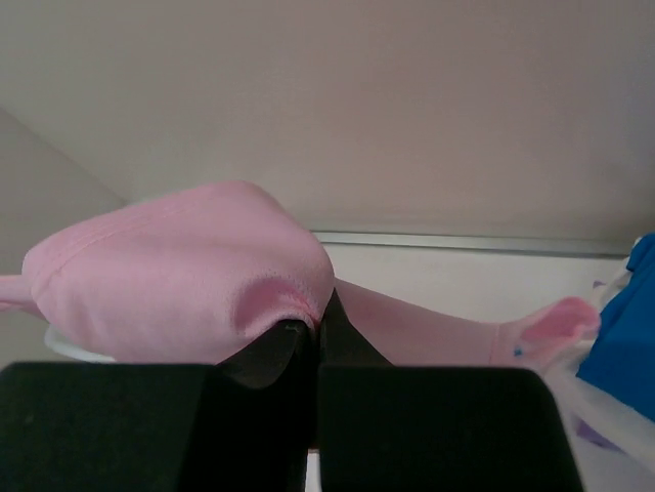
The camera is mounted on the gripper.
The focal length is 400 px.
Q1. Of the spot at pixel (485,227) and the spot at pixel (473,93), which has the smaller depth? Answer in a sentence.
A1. In the depth comparison of the spot at pixel (485,227) and the spot at pixel (473,93), the closer one is the spot at pixel (473,93).

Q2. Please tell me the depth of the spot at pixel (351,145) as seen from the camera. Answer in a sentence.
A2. In this image, the depth of the spot at pixel (351,145) is roughly 54.5 centimetres.

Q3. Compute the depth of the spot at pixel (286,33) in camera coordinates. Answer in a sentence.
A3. The spot at pixel (286,33) lies at roughly 41.8 centimetres from the camera.

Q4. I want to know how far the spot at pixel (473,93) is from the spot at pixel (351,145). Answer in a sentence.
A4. A string stretched from the spot at pixel (473,93) to the spot at pixel (351,145) would measure 17.8 centimetres.

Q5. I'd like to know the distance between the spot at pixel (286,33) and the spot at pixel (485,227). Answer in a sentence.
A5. The distance of the spot at pixel (286,33) from the spot at pixel (485,227) is about 40.2 centimetres.

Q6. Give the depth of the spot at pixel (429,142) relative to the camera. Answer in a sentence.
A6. The camera sees the spot at pixel (429,142) at a depth of 50.0 centimetres.

